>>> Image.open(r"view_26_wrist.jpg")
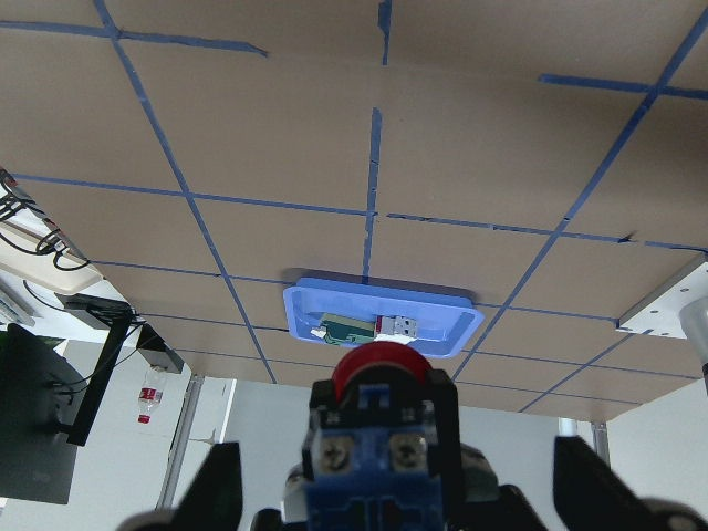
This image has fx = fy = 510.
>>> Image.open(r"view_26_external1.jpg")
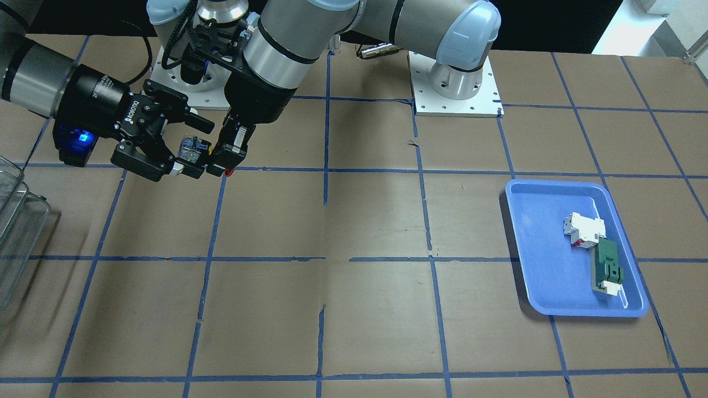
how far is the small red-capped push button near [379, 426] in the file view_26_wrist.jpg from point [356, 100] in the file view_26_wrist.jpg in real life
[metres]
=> 0.394 m.
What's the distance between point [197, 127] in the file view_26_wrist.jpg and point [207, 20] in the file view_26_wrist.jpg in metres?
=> 0.141 m.
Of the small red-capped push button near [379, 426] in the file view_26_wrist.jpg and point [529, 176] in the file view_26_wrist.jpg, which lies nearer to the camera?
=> The small red-capped push button near [379, 426] in the file view_26_wrist.jpg.
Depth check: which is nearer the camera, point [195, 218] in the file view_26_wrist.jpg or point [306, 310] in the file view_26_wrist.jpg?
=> Point [195, 218] in the file view_26_wrist.jpg.
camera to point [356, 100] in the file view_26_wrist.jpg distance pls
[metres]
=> 0.486 m.
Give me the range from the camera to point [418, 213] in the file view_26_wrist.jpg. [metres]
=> 0.639 m.
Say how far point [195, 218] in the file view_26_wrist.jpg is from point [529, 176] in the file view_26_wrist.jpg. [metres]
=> 0.443 m.
